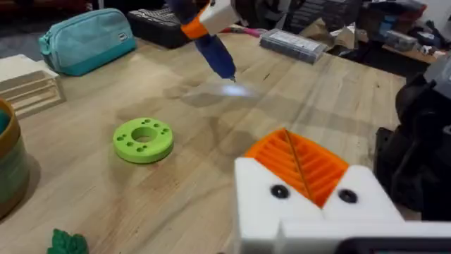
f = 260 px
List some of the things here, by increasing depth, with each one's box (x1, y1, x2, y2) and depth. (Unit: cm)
brown green pot: [0, 99, 30, 218], 27.1 cm
green round disc: [113, 118, 173, 164], 40.4 cm
beige wooden box: [0, 54, 66, 119], 41.9 cm
teal pencil case: [39, 8, 136, 75], 52.2 cm
black case: [128, 8, 190, 49], 68.3 cm

